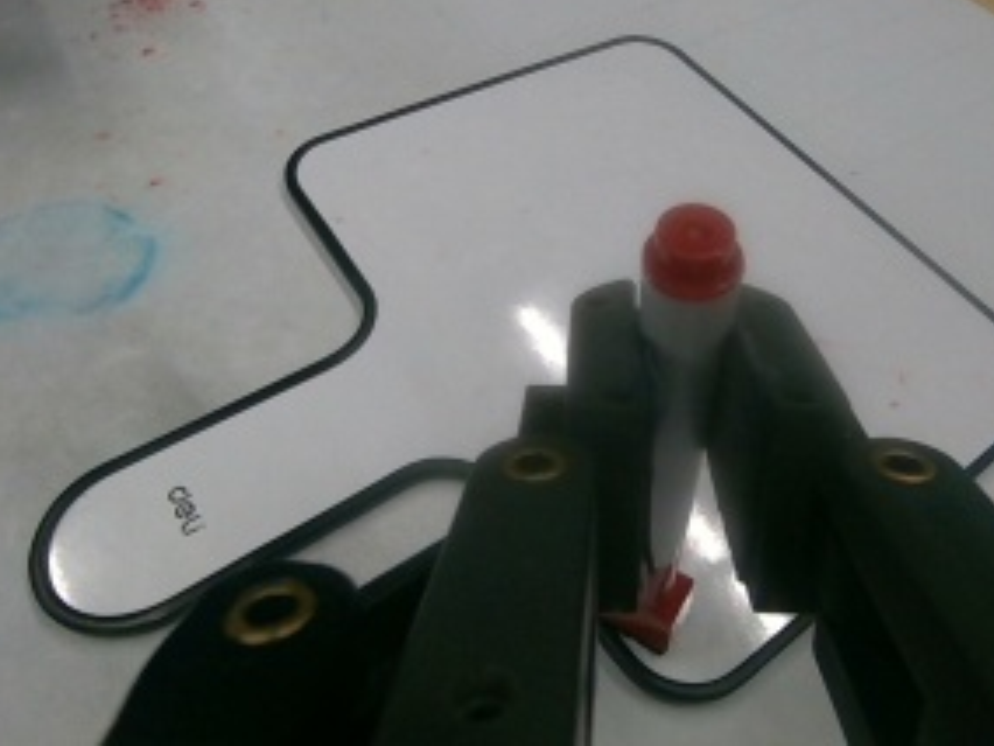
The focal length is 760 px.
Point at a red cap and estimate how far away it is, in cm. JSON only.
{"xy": [691, 250], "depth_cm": 8.5}
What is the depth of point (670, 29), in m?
0.321
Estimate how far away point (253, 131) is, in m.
0.253
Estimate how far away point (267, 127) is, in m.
0.255
